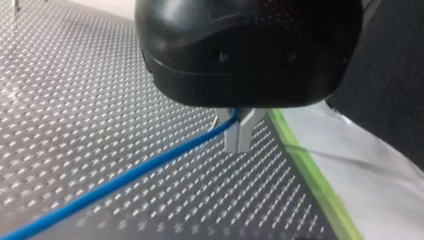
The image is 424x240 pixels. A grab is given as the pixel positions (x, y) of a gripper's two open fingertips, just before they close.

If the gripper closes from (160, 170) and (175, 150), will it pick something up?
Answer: No

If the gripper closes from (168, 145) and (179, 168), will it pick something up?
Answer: Yes

